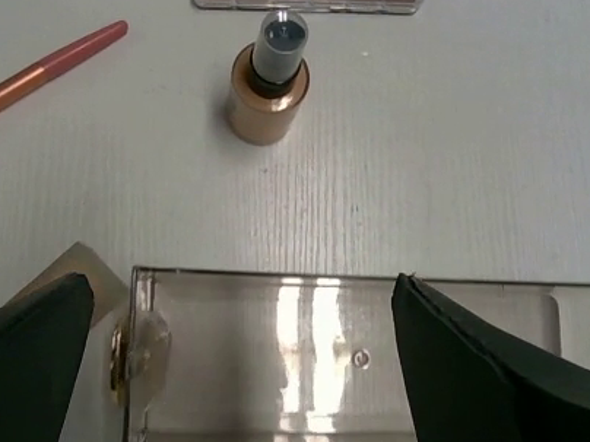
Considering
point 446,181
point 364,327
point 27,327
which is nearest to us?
point 27,327

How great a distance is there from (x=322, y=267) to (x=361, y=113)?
90 millimetres

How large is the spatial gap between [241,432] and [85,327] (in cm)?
16.4

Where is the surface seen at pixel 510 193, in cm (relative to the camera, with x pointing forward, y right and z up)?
(32.9, 12.1, 1.6)

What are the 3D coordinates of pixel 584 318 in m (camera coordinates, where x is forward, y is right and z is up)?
(0.324, 0.161, -0.054)

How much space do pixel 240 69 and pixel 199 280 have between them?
0.355 ft

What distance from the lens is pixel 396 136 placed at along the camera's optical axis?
0.32m

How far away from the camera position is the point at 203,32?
314mm

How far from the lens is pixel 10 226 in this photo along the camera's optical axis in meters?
0.28

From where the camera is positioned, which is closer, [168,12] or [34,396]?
[34,396]

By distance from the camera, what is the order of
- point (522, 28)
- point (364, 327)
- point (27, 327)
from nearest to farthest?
1. point (27, 327)
2. point (364, 327)
3. point (522, 28)

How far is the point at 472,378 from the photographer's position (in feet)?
0.32

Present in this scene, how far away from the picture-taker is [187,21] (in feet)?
1.03

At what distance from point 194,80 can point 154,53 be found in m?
0.03

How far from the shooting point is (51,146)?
0.957 ft

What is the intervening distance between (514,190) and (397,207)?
0.229ft

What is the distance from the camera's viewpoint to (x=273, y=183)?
308 millimetres

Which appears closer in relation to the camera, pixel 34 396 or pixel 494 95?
pixel 34 396

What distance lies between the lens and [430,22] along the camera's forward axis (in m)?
0.34

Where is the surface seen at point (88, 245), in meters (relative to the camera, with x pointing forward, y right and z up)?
(0.287, -0.106, -0.013)

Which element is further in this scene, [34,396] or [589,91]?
[589,91]

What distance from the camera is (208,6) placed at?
31.5 centimetres

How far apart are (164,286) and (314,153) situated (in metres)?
0.11
